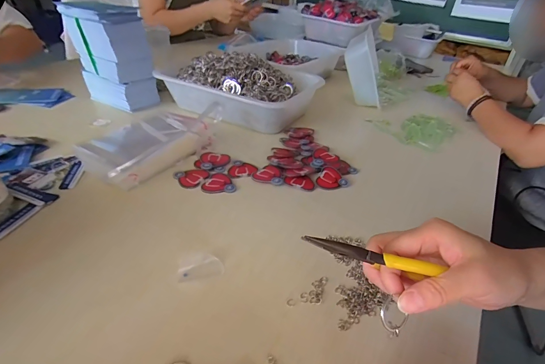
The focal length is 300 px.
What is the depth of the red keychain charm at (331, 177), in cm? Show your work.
Endpoints: (315, 180), (348, 180)
Actual size ~ 5.5 cm
Size in pixels = 348 - 315 = 33 px
Depth = focal length * actual size / size in pixels = 300 * 5.5 / 33 = 50.0 cm
